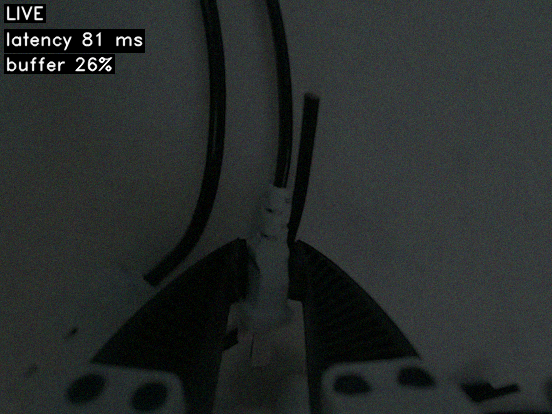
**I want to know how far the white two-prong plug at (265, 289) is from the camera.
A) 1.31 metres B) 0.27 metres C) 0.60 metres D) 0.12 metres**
D)

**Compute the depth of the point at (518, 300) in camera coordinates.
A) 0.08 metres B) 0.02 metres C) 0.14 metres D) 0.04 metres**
C)

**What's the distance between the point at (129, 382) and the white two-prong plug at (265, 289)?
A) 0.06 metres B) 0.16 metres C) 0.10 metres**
A)

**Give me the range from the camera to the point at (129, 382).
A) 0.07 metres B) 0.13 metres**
A)

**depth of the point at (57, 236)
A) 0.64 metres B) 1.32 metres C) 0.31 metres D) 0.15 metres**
D)

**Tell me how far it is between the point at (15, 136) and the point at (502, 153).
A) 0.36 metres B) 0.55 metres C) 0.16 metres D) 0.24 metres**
C)

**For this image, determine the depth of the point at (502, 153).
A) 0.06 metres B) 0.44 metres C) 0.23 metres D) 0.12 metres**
D)

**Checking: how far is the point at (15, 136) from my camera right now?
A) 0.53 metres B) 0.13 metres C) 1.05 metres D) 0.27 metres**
B)

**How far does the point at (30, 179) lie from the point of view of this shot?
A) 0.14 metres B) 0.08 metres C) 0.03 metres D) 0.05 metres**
A)

